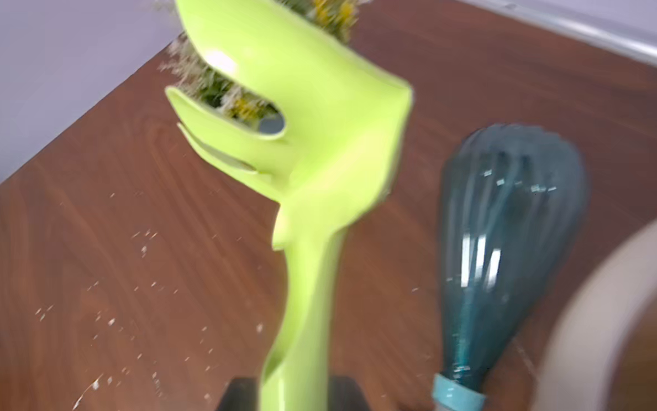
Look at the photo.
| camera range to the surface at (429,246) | 343 millimeters. |
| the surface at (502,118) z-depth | 393 millimeters. |
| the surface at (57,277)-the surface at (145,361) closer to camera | The surface at (145,361). |
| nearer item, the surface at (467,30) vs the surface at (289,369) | The surface at (289,369). |
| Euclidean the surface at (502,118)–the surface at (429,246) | 149 millimeters. |
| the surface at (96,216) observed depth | 431 millimeters. |
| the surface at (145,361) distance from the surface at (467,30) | 486 millimeters. |
